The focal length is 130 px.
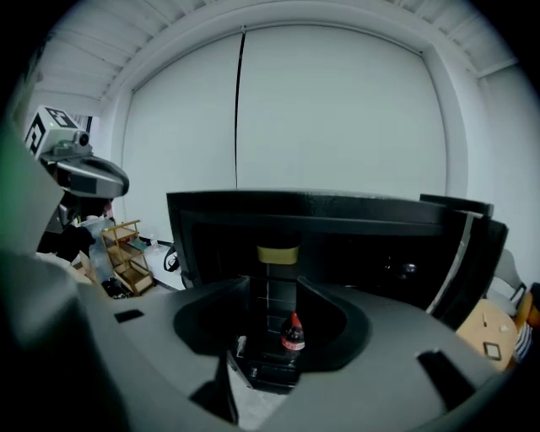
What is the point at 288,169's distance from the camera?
759 mm

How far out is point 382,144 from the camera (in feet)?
1.991

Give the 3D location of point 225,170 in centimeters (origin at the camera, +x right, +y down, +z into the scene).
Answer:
(-34.9, -32.9, 87.6)

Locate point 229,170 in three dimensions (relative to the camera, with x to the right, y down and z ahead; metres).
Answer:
(-0.315, -0.326, 0.872)

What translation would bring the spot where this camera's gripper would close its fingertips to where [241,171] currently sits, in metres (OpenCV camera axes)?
(-0.203, -0.341, 0.707)

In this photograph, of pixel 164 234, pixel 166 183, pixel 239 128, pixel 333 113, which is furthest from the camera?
pixel 164 234

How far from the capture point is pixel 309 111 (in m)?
0.649

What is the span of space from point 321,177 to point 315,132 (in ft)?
0.940

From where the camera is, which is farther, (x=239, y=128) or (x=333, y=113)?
(x=239, y=128)

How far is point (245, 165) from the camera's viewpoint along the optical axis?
0.801 m

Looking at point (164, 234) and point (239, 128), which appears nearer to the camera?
point (239, 128)

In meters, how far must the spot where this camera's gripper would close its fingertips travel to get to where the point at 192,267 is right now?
0.093

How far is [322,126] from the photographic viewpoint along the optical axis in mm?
660

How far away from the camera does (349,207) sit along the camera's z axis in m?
0.085

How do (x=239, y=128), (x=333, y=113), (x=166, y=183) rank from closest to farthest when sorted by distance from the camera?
(x=333, y=113) → (x=239, y=128) → (x=166, y=183)

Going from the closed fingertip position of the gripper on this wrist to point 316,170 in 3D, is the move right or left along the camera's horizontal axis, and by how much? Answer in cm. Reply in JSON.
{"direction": "right", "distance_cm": 27.5}

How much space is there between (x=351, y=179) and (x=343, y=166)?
93 millimetres

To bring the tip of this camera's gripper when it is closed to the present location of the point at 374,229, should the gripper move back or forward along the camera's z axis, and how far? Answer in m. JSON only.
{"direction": "back", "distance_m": 0.020}

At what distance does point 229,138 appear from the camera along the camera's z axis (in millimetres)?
809

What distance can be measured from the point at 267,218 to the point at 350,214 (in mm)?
64

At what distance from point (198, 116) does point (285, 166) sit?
2.768ft

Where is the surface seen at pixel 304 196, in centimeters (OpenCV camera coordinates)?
(2.3, -1.3, 9.0)

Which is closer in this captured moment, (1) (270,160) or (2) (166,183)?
(1) (270,160)

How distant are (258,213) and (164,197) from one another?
1.408 meters

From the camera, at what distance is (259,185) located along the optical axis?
2.674 feet

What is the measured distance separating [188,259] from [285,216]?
0.410 feet

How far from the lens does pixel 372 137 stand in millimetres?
612
